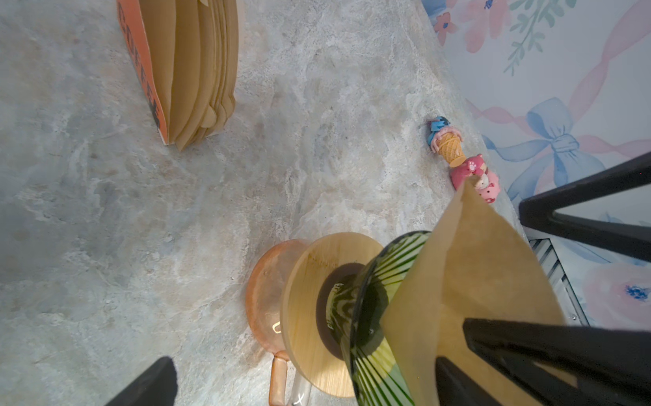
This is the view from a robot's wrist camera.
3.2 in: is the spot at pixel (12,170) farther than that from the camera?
Yep.
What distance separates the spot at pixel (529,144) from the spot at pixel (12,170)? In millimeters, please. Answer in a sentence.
The vector from the spot at pixel (529,144) to the spot at pixel (12,170) has a length of 661 mm.
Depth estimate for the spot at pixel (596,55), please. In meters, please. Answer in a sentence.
Measured from the camera, the spot at pixel (596,55) is 0.398 m away.
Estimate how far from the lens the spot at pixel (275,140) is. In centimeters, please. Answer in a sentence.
Seen from the camera, the spot at pixel (275,140) lies at a depth of 28.7 cm.
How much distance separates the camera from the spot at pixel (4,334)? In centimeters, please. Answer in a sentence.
Seen from the camera, the spot at pixel (4,334) lies at a depth of 15.7 cm.
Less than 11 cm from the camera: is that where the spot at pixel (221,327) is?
Nope.
